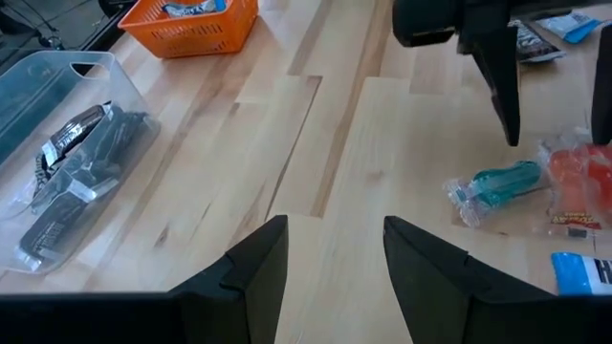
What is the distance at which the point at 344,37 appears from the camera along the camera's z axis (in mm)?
345

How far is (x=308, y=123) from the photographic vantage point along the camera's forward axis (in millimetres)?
286

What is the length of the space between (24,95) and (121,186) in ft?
0.63

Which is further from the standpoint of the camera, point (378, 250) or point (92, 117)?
point (92, 117)

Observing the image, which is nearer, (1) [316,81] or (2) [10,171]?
(1) [316,81]

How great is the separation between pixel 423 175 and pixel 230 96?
0.22m

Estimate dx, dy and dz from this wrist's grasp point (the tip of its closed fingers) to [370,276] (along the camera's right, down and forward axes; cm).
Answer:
(3.0, 4.7, 9.0)

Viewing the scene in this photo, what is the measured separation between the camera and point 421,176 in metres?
0.23

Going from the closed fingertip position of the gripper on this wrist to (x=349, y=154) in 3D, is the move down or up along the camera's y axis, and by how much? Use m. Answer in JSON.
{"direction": "up", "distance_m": 0.036}

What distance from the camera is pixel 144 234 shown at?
25.9cm

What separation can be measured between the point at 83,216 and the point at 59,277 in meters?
0.05

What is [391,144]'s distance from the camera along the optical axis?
0.825 ft

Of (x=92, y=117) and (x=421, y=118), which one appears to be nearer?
(x=421, y=118)

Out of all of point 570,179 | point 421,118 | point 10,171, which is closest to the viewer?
point 570,179

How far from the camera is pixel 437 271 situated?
70 millimetres

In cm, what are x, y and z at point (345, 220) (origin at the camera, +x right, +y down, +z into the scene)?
(2.7, 3.3, 22.5)

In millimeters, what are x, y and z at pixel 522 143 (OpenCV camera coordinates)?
(157, -23, 226)

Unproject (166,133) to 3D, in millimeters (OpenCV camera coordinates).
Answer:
(-150, -44, 326)

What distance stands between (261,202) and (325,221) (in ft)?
0.18

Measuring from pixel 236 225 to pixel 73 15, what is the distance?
3.83 metres

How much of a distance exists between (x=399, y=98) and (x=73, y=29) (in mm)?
3582

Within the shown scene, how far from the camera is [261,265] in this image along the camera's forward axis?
6.9 centimetres

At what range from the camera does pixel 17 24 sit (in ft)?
9.19

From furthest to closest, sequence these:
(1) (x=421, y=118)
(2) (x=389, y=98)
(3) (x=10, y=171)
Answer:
(3) (x=10, y=171)
(2) (x=389, y=98)
(1) (x=421, y=118)

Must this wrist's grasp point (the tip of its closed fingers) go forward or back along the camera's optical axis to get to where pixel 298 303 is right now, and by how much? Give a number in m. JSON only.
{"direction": "forward", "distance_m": 0.091}

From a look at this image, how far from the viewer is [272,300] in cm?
7.9

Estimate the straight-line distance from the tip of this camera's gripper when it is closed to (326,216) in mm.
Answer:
121
